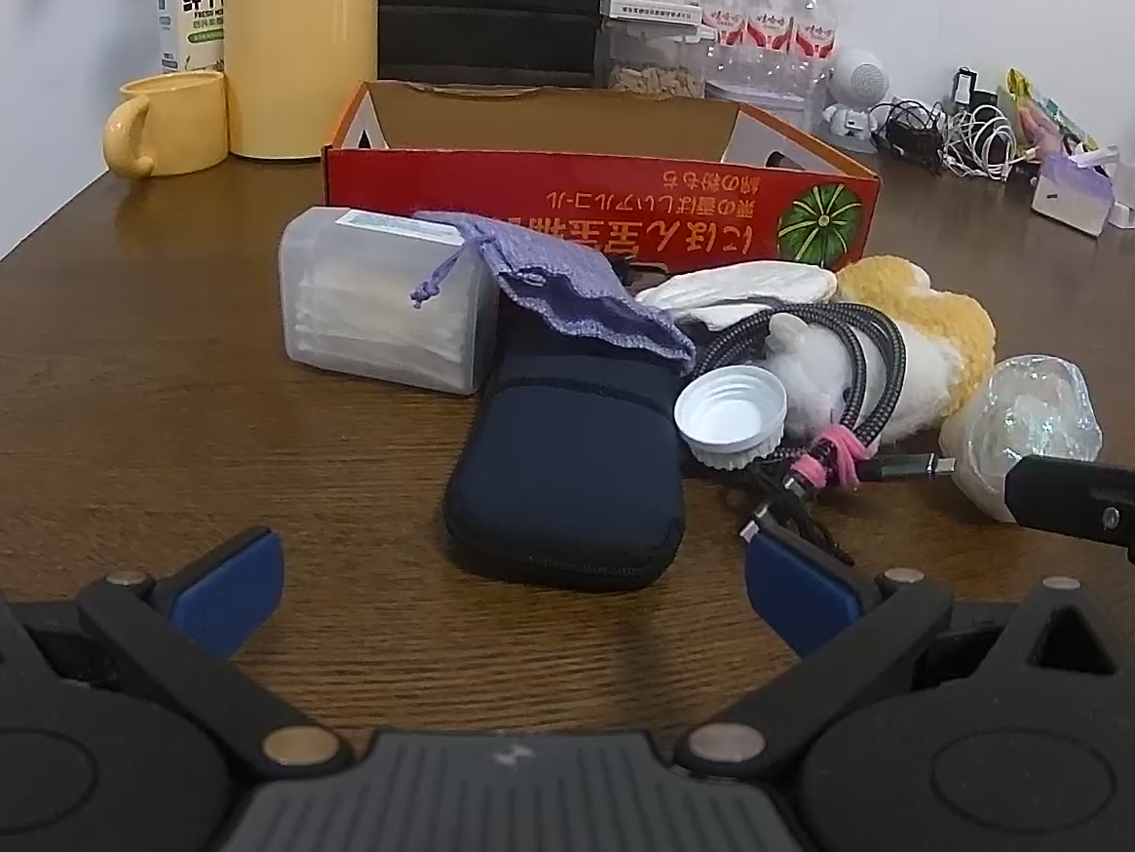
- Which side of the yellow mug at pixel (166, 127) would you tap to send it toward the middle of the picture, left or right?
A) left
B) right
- A
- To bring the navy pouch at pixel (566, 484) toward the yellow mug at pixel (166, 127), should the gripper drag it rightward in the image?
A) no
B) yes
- A
